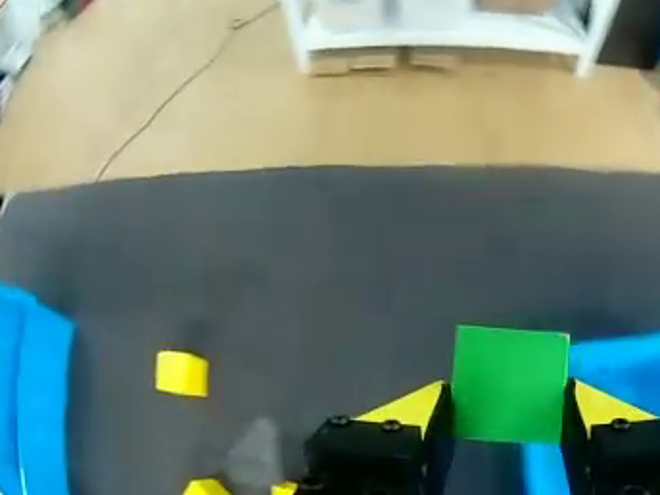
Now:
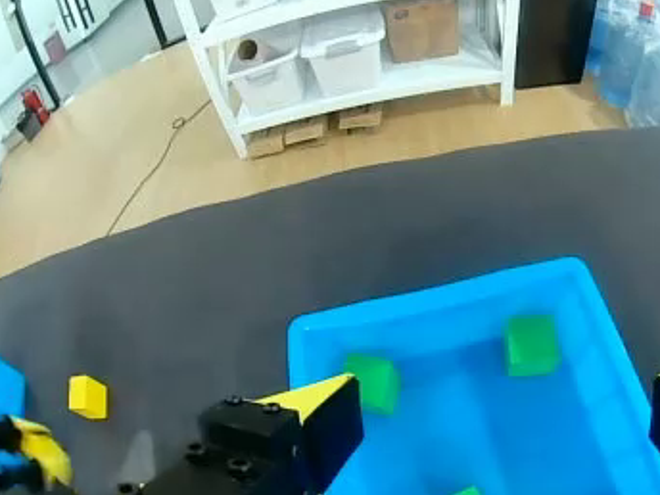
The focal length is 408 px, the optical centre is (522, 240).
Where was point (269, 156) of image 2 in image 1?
[331, 76]
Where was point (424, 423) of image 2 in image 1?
hidden
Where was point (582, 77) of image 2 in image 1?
[656, 66]
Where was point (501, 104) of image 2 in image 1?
[576, 75]
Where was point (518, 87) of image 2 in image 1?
[597, 63]
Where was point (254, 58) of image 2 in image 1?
out of view
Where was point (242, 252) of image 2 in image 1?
[400, 230]
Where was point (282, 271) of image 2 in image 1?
[453, 262]
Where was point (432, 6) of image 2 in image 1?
out of view
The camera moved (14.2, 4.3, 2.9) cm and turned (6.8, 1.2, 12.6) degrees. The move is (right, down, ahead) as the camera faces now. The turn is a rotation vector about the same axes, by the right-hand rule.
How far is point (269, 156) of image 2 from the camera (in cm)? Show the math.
Match in image 1: (331, 76)
Lens distortion: too large to triangulate
Estimated depth ≈ 135.6 cm
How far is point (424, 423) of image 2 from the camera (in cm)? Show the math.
Match in image 1: hidden, so can't triangulate
Estimated depth ≈ 23.1 cm
